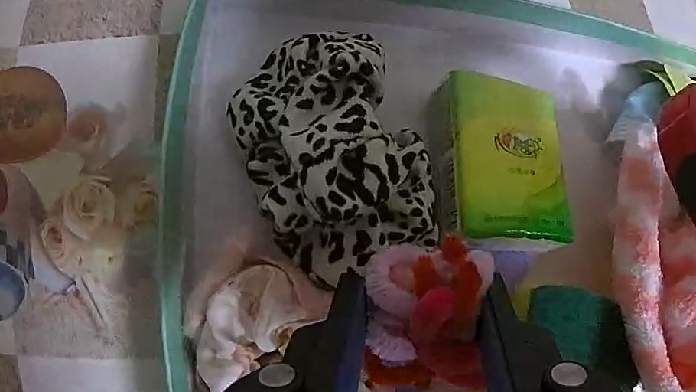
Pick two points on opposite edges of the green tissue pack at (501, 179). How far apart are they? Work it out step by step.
True span ≈ 6.4 cm
Edges: (491, 76), (509, 248)
Apparent span = √((509 − 491)² + (248 − 76)²) = 173 px
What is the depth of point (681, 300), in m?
0.157
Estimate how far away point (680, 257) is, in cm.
16.9
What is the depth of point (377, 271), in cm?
11.3
